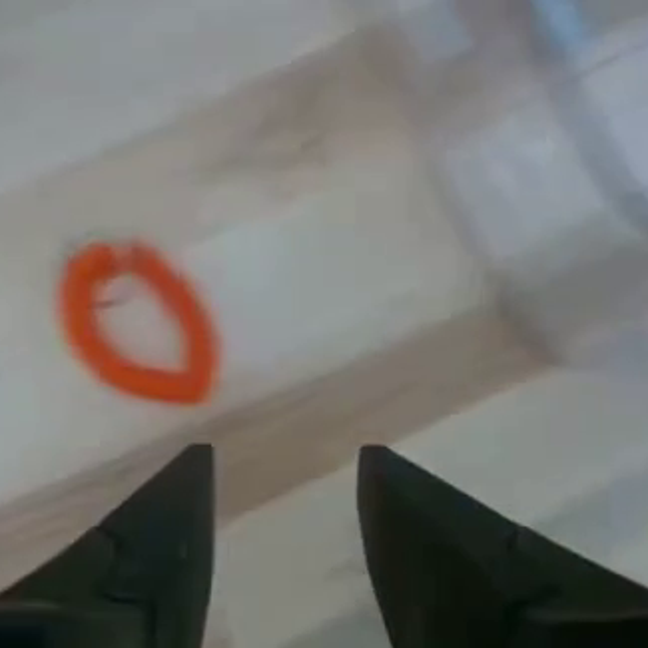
the orange-red spring keychain at (100, 262) actual length - 67mm.
the orange-red spring keychain at (100, 262) width estimate - 45mm.
